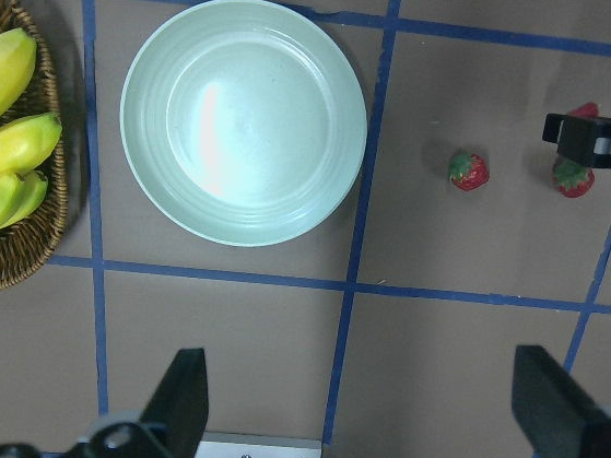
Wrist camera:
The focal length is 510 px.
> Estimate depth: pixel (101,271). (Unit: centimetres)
48.6 centimeters
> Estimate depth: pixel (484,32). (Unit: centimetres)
40.6 centimeters
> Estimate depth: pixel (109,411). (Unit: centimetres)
54.6 centimeters
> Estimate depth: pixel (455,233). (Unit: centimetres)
46.9 centimeters
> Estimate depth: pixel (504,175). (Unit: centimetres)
44.9 centimeters
